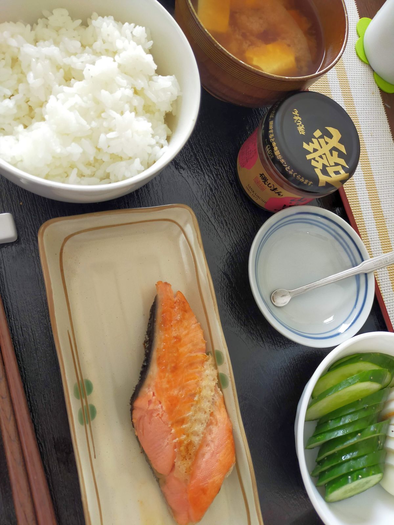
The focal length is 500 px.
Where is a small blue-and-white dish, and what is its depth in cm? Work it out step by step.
Position in the image: (306, 263)
Edges: (283, 210), (339, 343)
Size in pixels = sqrt((339 - 283)^2 + (343 - 210)^2) = 144 px
Real size ≈ 9.7 cm
Depth = focal length * real size / size in pixels = 500 * 9.7 / 144 = 33.7 cm
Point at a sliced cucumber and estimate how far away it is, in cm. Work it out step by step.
Position in the image: (346, 393)
Edges: (305, 415), (386, 371)
Size in pixels = sqrt((386 - 305)^2 + (415 - 371)^2) = 92 px
Real size ≈ 5.4 cm
Depth = focal length * real size / size in pixels = 500 * 5.4 / 92 = 29.3 cm
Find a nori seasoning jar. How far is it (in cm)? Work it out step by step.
Position in the image: (298, 152)
Edges: (247, 194), (346, 113)
Size in pixels = sqrt((346 - 247)^2 + (194 - 113)^2) = 128 px
Real size ≈ 7.5 cm
Depth = focal length * real size / size in pixels = 500 * 7.5 / 128 = 29.3 cm
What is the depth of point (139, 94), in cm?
28.6
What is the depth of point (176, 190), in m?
0.334
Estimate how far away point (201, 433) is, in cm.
28.9
